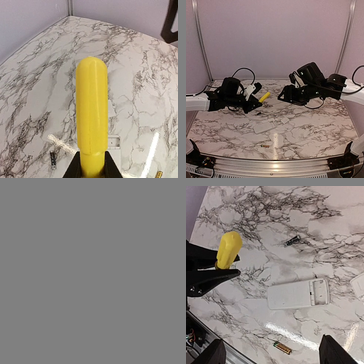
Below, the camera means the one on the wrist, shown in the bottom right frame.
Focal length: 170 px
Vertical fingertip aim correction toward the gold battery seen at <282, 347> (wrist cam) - down
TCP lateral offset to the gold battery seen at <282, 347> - 0.028 m right
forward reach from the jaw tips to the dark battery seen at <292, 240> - 0.283 m
